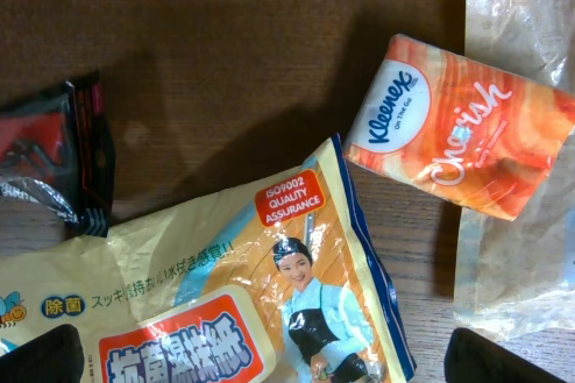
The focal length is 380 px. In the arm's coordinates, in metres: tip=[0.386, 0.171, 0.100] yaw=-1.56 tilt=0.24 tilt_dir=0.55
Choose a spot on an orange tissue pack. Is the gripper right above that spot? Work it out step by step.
Orange tissue pack: at (465, 122)
Going straight down, the gripper lands at: (283, 250)
Error right in the image ≈ 0.070 m
Error up in the image ≈ 0.055 m
Image right, in the arm's axes = (cos(yaw), sin(yaw)) = (cos(-1.56), sin(-1.56)) = (0.011, -1.000)
Image up, in the arm's axes = (-sin(yaw), cos(yaw)) = (1.000, 0.011)
Move = error right * image right + error up * image up = 0.070 * (0.011, -1.000) + 0.055 * (1.000, 0.011) = (0.056, -0.069) m
New position = tip + move = (0.386, 0.171) + (0.056, -0.069) = (0.442, 0.102) m
Distance to move = sqrt(0.056^2 + (-0.069)^2) = 0.089 m
Lined up (within 0.02 m)? 0.089 >= 0.02, so no
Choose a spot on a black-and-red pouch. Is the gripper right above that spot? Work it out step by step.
Black-and-red pouch: at (9, 157)
Going straight down, the gripper lands at: (283, 250)
Error right in the image ≈ -0.132 m
Error up in the image ≈ 0.037 m
Image right, in the arm's axes = (cos(yaw), sin(yaw)) = (cos(-1.56), sin(-1.56)) = (0.011, -1.000)
Image up, in the arm's axes = (-sin(yaw), cos(yaw)) = (1.000, 0.011)
Move = error right * image right + error up * image up = -0.132 * (0.011, -1.000) + 0.037 * (1.000, 0.011) = (0.036, 0.132) m
New position = tip + move = (0.386, 0.171) + (0.036, 0.132) = (0.422, 0.303) m
Distance to move = sqrt(0.036^2 + 0.132^2) = 0.137 m
Lined up (within 0.02 m)? 0.137 >= 0.02, so no
